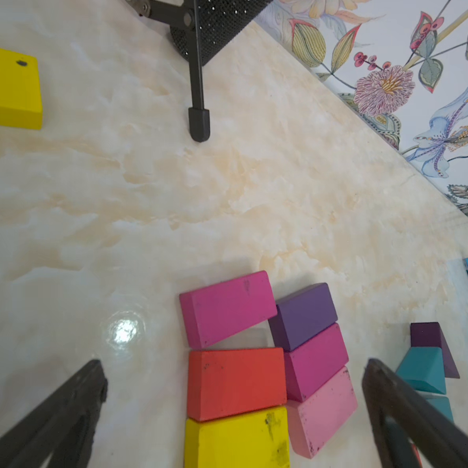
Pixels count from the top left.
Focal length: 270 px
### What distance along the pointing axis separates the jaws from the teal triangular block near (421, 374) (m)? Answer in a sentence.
The remaining forward travel before the fingers are even with the teal triangular block near (421, 374) is 0.099 m.

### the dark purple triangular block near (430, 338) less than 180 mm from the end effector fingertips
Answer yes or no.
no

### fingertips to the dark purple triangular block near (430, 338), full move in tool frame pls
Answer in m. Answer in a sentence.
The hand-frame displacement from the fingertips to the dark purple triangular block near (430, 338) is 0.210 m right, 0.143 m down and 0.141 m forward.

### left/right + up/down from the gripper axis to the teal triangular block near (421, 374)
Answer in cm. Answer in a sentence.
To center the teal triangular block near (421, 374) on the tool axis, the gripper moves 17.3 cm right and 14.0 cm down.

